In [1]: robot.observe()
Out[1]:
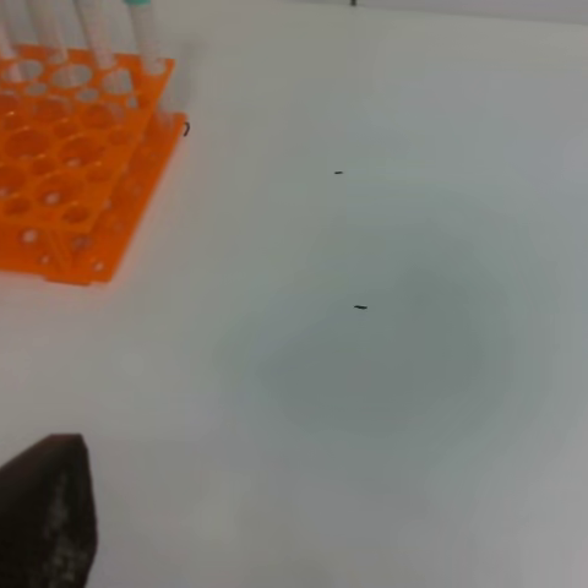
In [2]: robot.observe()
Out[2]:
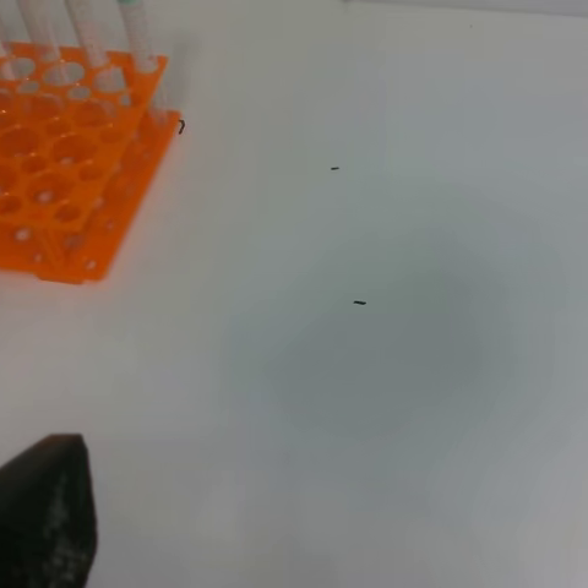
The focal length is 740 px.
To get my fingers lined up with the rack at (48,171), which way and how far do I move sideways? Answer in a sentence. Measured left/right from the fingertips, the rack at (48,171) sits 7.6 inches left.
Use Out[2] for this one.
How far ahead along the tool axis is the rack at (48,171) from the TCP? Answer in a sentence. Along the gripper's pointing direction, the rack at (48,171) lies ahead of the fingertips by 14.7 inches.
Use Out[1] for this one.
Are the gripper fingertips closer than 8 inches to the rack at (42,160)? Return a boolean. False
